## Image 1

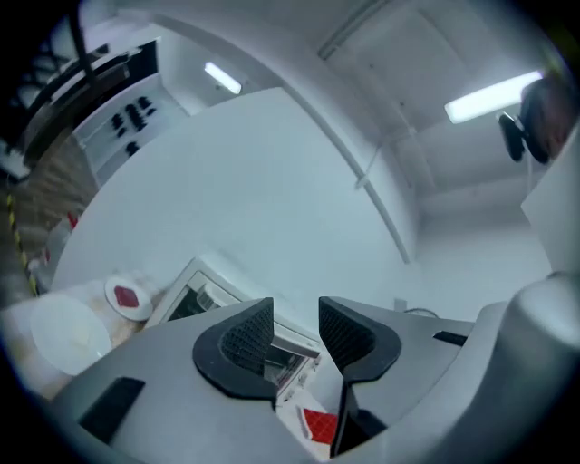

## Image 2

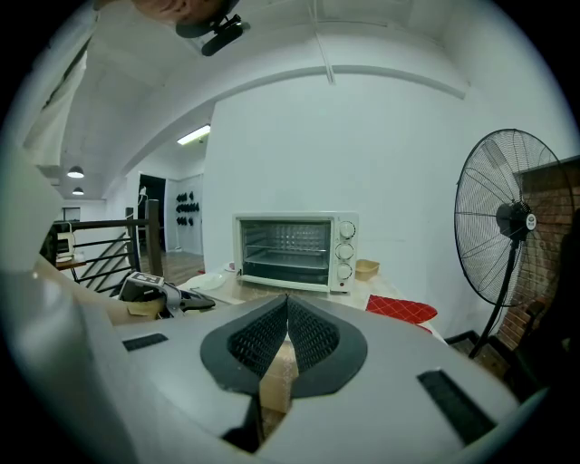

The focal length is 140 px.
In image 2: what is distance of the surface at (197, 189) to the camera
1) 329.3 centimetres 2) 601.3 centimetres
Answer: 1
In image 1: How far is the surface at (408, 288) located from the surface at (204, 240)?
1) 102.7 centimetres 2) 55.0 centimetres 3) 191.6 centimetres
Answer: 3
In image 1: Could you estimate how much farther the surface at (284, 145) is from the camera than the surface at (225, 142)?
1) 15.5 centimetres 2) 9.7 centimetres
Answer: 1
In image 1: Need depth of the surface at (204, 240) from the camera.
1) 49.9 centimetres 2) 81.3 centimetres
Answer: 1
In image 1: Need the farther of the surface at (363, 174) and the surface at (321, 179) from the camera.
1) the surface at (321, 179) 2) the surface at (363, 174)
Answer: 2
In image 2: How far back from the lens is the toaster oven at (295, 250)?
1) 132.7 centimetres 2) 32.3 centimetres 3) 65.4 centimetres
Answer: 3
